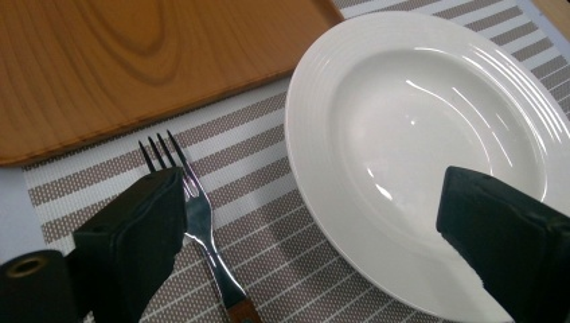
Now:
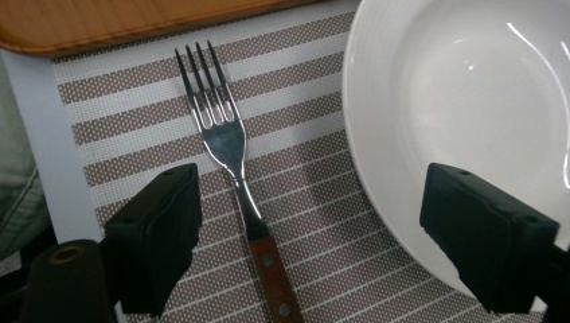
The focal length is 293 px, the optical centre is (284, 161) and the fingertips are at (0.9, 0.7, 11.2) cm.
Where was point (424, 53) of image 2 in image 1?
[352, 112]
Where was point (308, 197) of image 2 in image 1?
[278, 254]
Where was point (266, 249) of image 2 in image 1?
[245, 313]
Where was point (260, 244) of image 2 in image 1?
[238, 308]
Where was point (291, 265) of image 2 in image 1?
out of view
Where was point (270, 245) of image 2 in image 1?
[248, 308]
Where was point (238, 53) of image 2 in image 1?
[196, 136]
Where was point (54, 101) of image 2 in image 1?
[23, 206]
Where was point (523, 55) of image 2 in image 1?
[430, 102]
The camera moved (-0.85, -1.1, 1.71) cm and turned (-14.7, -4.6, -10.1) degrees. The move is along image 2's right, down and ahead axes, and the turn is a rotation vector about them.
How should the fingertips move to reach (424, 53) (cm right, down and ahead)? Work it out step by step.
Same point in image 1: (352, 112)
Lens distortion: small
With the camera's turn undone = (352, 112) rotated by (14.7, 4.6, 10.1) degrees = (399, 44)
Disparity in x = 399 - 424 = -25 px
Pixels from centre = 399 - 284 = 115 px
Depth = (focal length * move right - pixels from centre * move ahead) / disparity = (293 * (-0.85) - 115 * 1.71) / (-25) = (-249.05 - 196.65) / (-25) = -445.7 / (-25) = 17.8 cm
Right of the camera = (x - centre x) * depth / focal length = (424 - 284) * 17.8 / 293 = 8.5 cm
Down from the camera = (y - centre y) * depth / focal length = (53 - 161) * 17.8 / 293 = -6.6 cm
From the fingertips = (right, down, depth) - fingertips = (8.5, -6.6, 17.8) - (0.9, 0.7, 11.2) = (7.6, -7.3, 6.6) cm
Is that point where the fingertips would close? no
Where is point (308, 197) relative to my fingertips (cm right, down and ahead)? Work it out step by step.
Same point in image 1: (278, 254)
Lens distortion: small
With the camera's turn undone = (278, 254) rotated by (14.7, 4.6, 10.1) degrees = (292, 176)
Disparity in y = 176 - 197 = -21 px
Pixels from centre = 176 - 161 = 15 px
Depth = (focal length * move down - pixels from centre * move ahead) / disparity = (293 * (-1.1) - 15 * 1.71) / (-21) = (-322.3 - 25.65) / (-21) = -347.95 / (-21) = 16.6 cm
Right of the camera = (x - centre x) * depth / focal length = (308 - 284) * 16.6 / 293 = 1.4 cm
Down from the camera = (y - centre y) * depth / focal length = (197 - 161) * 16.6 / 293 = 2.0 cm
From the fingertips = (right, down, depth) - fingertips = (1.4, 2.0, 16.6) - (0.9, 0.7, 11.2) = (0.5, 1.3, 5.4) cm
Is that point where the fingertips would close? no
